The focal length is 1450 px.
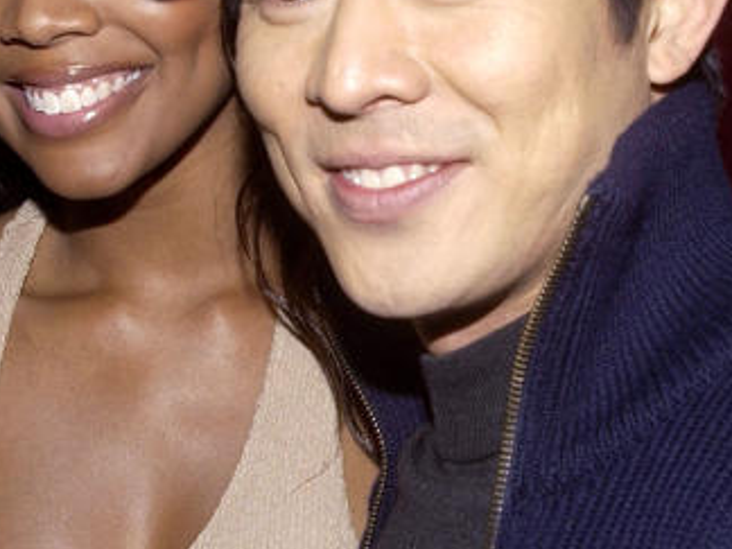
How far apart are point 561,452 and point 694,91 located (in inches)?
11.8

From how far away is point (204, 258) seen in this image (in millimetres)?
1695

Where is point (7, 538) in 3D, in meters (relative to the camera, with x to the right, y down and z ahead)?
(-0.37, 0.27, 1.58)

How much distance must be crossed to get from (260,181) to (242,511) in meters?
0.39

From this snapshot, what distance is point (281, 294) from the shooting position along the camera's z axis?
1.62m

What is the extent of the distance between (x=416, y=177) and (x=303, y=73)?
112 mm

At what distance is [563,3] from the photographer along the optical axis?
97 cm

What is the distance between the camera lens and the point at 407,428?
4.34ft

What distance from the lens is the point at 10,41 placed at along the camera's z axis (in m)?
1.51

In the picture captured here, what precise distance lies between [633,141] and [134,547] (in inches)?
31.4

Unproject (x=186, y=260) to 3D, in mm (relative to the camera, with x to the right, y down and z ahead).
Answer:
(-200, -16, 1695)

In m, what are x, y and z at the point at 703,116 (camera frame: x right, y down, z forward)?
(0.25, -0.12, 1.05)

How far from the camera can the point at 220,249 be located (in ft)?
5.56

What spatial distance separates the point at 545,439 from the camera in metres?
0.97

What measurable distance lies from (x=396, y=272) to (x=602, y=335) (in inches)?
5.8

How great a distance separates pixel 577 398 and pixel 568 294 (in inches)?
2.8

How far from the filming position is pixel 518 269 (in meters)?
1.01

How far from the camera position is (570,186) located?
100cm
